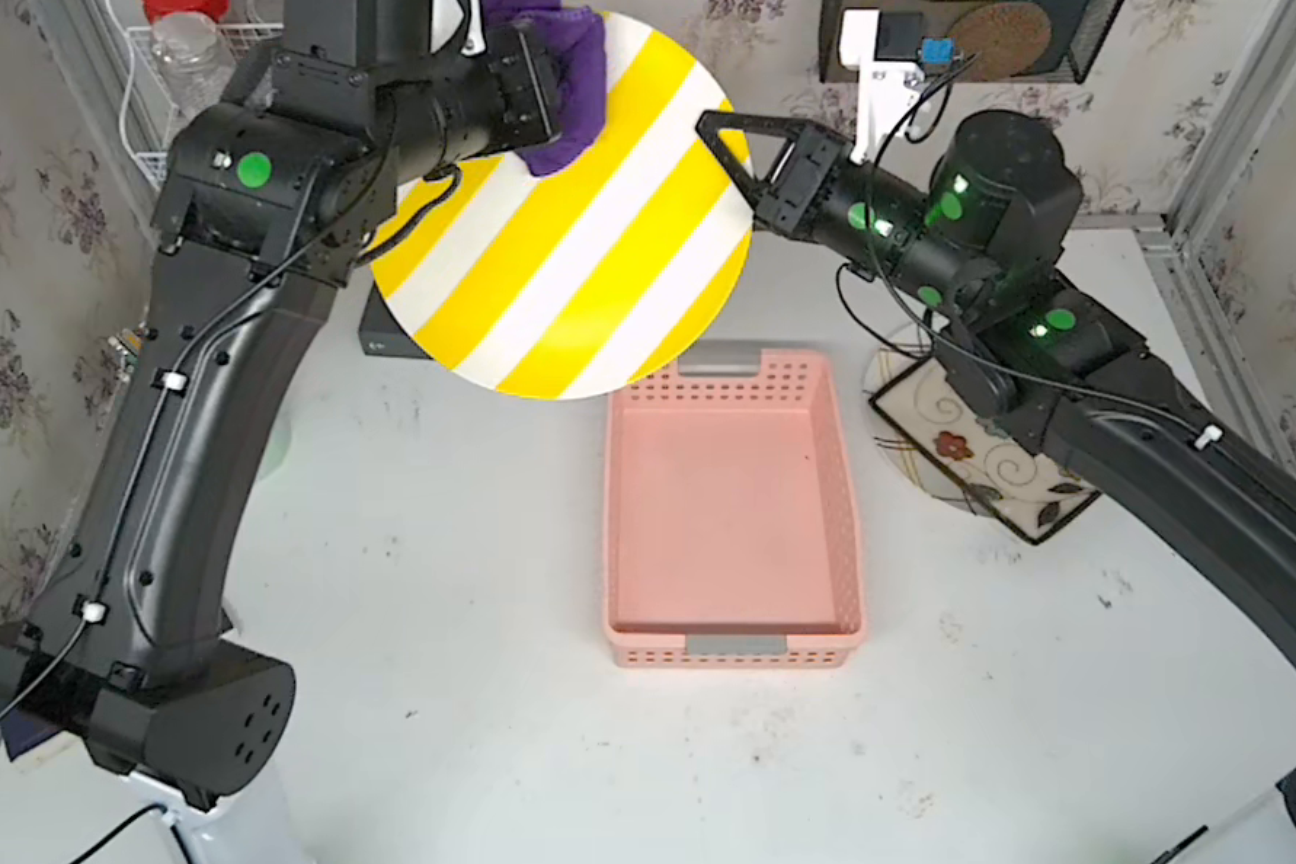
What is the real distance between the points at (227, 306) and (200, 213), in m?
0.04
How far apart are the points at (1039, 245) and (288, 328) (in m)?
0.37
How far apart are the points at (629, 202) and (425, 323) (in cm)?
15.1
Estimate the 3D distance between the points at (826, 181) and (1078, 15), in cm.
51.9
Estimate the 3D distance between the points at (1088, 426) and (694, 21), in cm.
69.0
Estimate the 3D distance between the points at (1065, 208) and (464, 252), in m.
0.36
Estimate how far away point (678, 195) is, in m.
0.67
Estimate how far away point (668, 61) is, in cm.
67.8
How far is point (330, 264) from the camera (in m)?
0.47
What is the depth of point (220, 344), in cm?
43.4
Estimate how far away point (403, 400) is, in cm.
108.0
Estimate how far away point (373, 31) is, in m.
0.47
